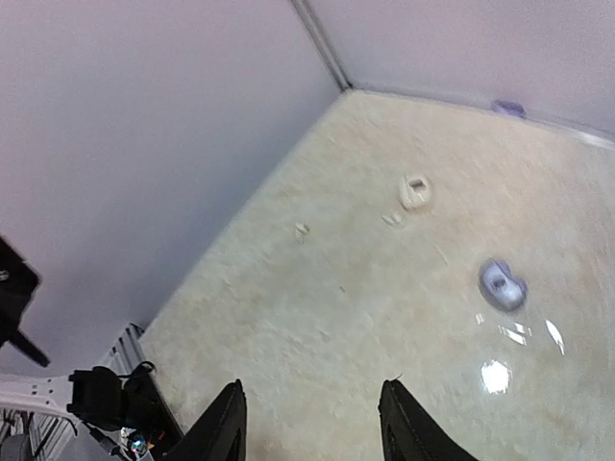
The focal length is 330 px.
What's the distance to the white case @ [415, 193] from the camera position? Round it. 43 cm.
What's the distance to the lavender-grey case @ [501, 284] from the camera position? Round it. 30 cm.
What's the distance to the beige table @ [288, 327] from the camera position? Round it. 43 cm.
